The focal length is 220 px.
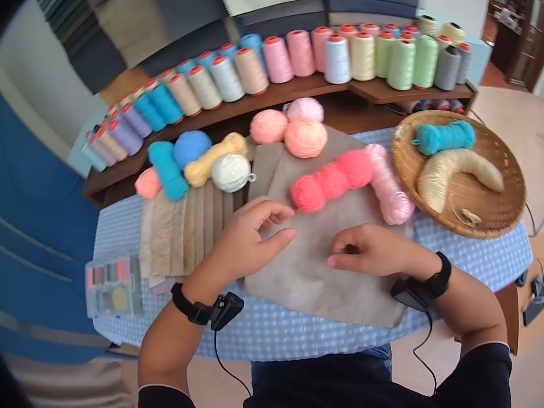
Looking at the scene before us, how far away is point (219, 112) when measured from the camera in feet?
1.548

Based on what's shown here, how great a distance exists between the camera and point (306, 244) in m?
0.352

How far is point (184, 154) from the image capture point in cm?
46.2

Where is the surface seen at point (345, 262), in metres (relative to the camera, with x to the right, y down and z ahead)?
(0.099, 0.081, 0.278)

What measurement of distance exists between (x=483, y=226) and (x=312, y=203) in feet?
1.113

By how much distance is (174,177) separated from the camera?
0.457 meters

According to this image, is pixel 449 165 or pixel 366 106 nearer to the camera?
pixel 449 165

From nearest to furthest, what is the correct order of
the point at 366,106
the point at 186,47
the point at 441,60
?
the point at 441,60 < the point at 186,47 < the point at 366,106

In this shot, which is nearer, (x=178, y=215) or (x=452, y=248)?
(x=452, y=248)

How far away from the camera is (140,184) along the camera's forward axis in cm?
47.1

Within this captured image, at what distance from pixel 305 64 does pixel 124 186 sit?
660mm

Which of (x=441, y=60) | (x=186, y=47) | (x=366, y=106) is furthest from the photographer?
(x=366, y=106)

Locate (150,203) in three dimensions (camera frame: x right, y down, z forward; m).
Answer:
(-0.307, 0.002, 0.486)

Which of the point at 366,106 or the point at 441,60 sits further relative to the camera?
the point at 366,106

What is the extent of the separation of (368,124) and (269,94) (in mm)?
253

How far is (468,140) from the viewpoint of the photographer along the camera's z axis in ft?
0.994

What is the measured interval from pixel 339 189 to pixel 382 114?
290 millimetres

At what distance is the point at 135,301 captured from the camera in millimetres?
389

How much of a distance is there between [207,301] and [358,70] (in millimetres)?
496

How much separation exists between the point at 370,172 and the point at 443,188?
0.477ft

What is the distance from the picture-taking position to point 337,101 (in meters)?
0.497

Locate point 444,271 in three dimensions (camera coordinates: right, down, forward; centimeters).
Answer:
(22.9, 9.5, 21.6)

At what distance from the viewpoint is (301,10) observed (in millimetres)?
323
